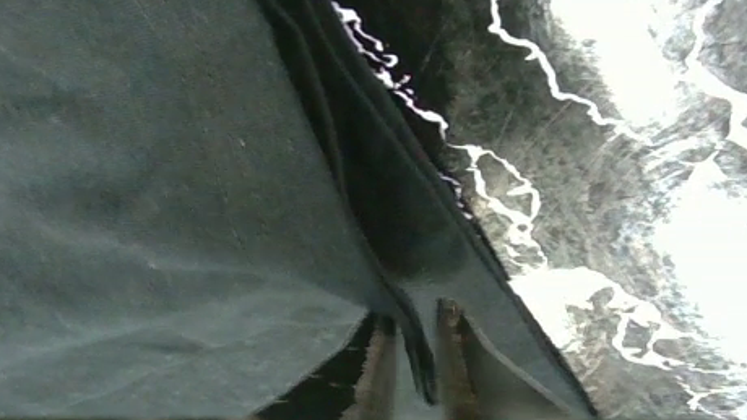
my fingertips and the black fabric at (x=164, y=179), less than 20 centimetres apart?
Yes.
